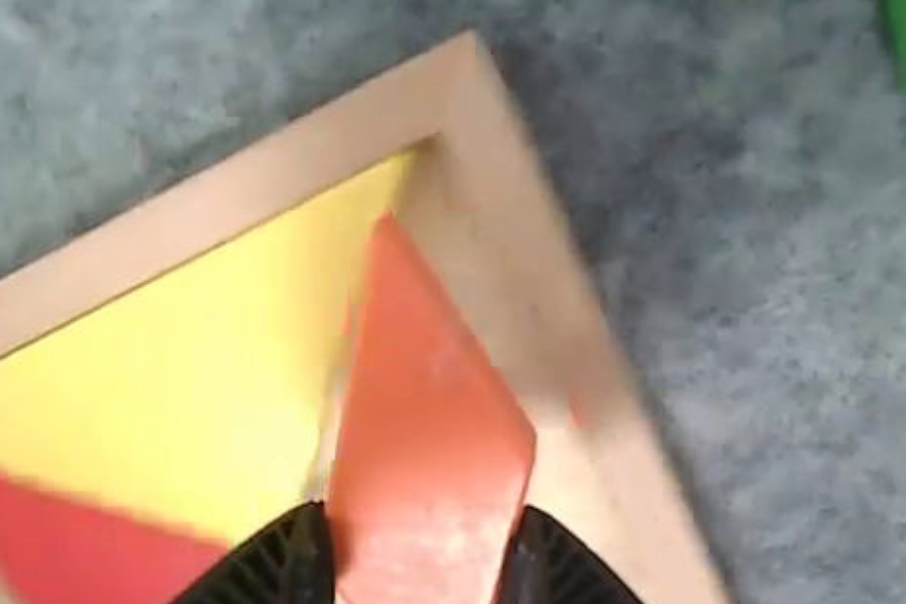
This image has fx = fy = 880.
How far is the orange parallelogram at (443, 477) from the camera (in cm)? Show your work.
Actual size ≈ 2.7 cm
Edge pixels: (334, 459), (525, 492)
Size in the image = √((525 − 334)² + (492 − 459)²) = 194 px
Depth = focal length × actual size ÷ size in the image = 880 × 2.7 ÷ 194 = 12.2 cm
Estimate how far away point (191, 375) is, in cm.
14.7
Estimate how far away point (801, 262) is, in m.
0.14
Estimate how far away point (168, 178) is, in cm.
14.9
